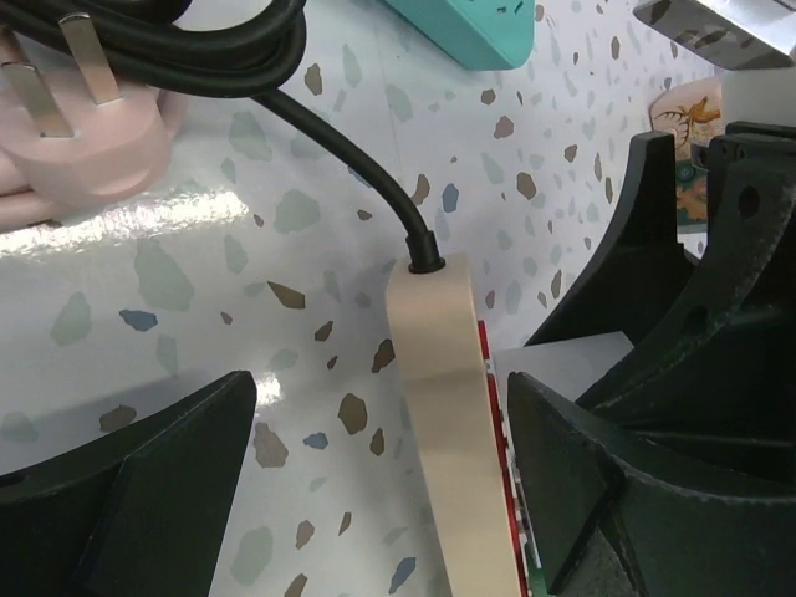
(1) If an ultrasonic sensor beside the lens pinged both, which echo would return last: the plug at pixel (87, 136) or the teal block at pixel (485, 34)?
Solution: the teal block
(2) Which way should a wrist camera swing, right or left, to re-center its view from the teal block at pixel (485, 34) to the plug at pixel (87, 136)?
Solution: left
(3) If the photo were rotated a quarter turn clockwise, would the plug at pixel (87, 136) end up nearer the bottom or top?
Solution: top
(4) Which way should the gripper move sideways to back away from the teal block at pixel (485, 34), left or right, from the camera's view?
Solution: left
